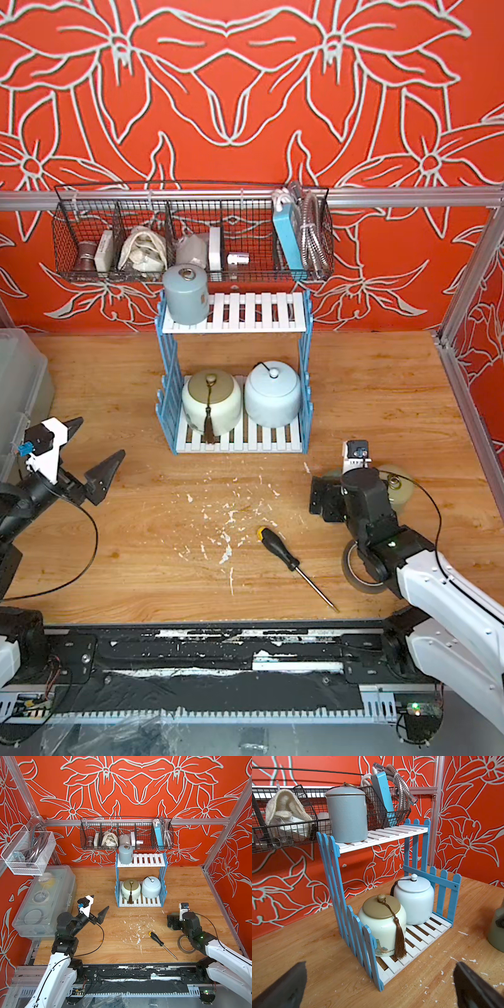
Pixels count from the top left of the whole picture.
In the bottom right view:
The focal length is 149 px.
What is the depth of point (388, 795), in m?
0.48
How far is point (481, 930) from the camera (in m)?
0.45
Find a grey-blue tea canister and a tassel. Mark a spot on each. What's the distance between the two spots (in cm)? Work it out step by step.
Grey-blue tea canister: pixel (348, 818), depth ≈ 28.1 cm
Tassel: pixel (400, 943), depth ≈ 34.5 cm
Difference across the image ≈ 26.7 cm
Depth difference = 34.5 - 28.1 = 6.4 cm
Straight-line distance = √(difference across the image² + depth difference²) = √(26.7² + 6.4²) = 27.5 cm
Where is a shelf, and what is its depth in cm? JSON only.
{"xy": [393, 833], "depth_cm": 37.4}
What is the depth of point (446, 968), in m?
0.36
